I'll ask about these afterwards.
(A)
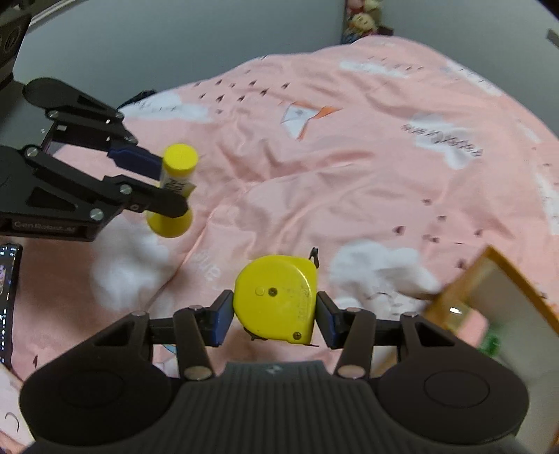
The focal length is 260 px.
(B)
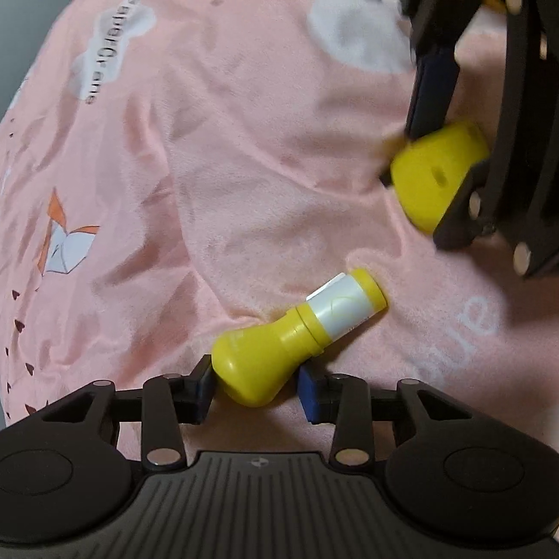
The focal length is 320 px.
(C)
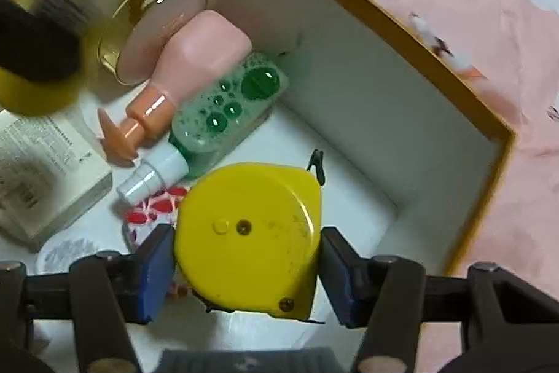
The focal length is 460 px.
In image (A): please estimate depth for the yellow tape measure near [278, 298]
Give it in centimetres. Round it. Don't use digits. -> thirteen centimetres
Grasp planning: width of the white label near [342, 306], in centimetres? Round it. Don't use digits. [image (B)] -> two centimetres
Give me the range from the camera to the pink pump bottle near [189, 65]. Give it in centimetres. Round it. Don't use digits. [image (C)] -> twenty-six centimetres
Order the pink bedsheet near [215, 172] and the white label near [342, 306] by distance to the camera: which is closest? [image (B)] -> the white label
